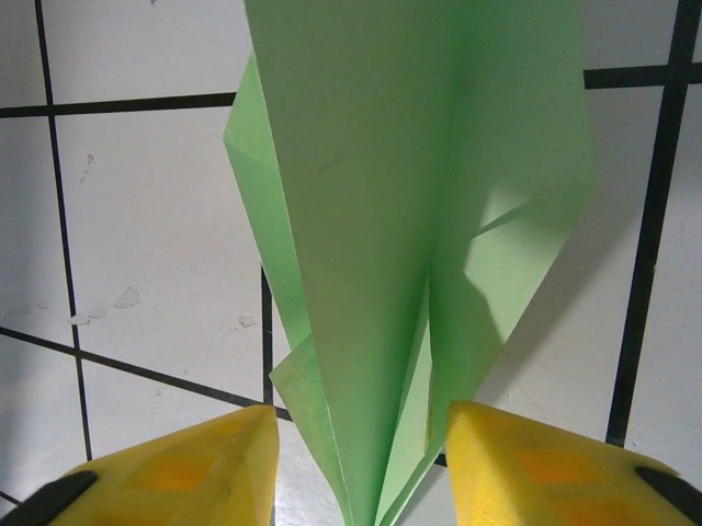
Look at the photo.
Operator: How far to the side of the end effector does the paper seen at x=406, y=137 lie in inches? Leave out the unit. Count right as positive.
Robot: 0.3
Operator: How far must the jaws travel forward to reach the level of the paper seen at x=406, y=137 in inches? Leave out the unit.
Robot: 0.7
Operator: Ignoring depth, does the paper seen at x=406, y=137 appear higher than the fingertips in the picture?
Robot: yes
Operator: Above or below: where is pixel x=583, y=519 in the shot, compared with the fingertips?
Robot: below
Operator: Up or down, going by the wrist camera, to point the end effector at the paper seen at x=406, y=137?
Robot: up
